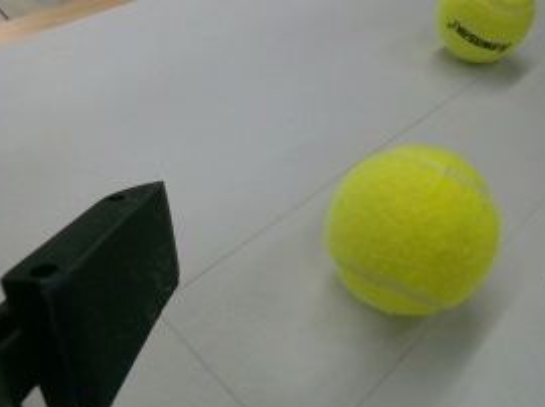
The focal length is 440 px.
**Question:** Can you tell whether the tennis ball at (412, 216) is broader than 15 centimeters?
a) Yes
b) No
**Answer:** b)

